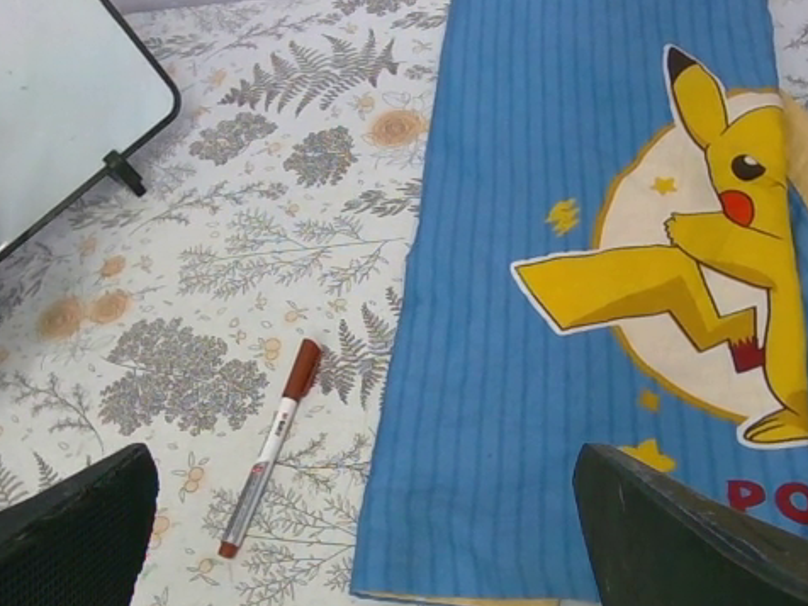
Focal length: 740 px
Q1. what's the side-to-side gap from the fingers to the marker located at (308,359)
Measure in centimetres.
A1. left 3.9 cm

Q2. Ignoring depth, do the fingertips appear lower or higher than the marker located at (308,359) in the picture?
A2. lower

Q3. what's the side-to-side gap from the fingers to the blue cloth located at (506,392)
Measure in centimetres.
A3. right 7.5 cm

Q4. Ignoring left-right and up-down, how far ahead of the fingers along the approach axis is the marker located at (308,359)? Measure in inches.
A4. ~8.5 in

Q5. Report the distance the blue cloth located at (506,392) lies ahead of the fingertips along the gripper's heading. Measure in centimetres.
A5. ~17.0 cm

